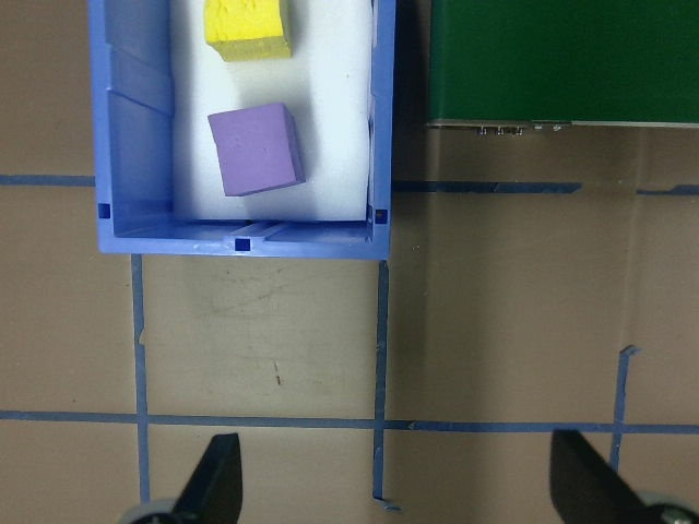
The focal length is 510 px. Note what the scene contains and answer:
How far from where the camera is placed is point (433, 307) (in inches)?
18.61

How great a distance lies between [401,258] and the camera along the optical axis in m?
0.466

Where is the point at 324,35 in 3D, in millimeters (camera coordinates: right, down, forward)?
(-23, -181, 402)

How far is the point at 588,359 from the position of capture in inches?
18.80

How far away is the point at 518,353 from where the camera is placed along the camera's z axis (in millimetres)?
478

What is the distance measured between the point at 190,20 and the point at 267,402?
34.4 cm

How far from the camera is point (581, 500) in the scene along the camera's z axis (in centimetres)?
12.1

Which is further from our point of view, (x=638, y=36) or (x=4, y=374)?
(x=4, y=374)

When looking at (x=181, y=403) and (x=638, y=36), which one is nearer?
(x=638, y=36)

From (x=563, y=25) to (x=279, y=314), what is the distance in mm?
330

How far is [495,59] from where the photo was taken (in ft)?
1.176

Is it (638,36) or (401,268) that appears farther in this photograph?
(401,268)

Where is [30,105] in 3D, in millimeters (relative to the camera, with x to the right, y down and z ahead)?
(-292, -142, 453)

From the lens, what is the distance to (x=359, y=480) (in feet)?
1.644

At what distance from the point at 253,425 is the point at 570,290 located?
0.326 metres

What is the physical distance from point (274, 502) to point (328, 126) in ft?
1.216

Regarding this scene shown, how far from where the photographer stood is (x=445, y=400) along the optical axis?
486mm
